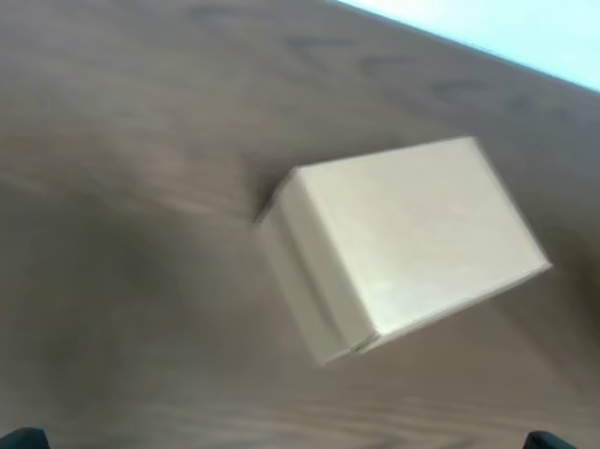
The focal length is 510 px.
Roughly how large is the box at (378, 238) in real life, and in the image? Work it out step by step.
Physical span ≈ 20.7 cm
Edges: (280, 283), (499, 185)
Span in pixels = √((499 - 280)² + (283 - 185)²) = 240 px
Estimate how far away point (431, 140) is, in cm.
59.4
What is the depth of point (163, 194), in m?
0.43
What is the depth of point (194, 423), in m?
0.37
